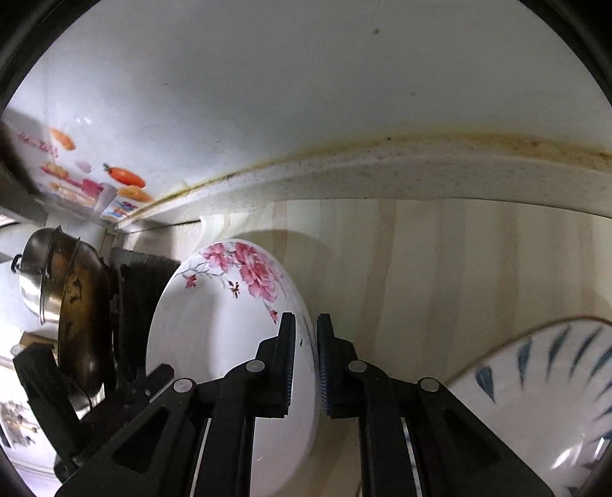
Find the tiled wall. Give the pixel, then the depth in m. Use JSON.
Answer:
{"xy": [306, 96], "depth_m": 0.090}

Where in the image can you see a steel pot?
(34, 283)

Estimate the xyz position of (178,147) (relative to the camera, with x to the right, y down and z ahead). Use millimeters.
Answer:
(-95, -84, 144)

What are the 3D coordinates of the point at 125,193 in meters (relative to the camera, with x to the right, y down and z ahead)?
(-0.261, -0.096, 0.260)

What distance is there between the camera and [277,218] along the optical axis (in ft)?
0.620

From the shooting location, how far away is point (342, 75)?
0.074 meters

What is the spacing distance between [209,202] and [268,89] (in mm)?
149

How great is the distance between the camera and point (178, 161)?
166 mm

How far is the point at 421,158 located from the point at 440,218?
41mm

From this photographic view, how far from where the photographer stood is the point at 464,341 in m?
0.097

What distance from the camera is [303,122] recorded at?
10.9cm

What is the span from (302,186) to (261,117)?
2.25 inches

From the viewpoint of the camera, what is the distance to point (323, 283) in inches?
6.04

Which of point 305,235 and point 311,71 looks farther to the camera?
point 305,235

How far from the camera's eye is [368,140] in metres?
0.111

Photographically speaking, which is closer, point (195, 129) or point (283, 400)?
point (283, 400)

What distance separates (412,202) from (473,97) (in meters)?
0.078

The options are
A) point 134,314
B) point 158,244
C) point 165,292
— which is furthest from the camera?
point 158,244

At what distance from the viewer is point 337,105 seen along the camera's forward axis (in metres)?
0.092
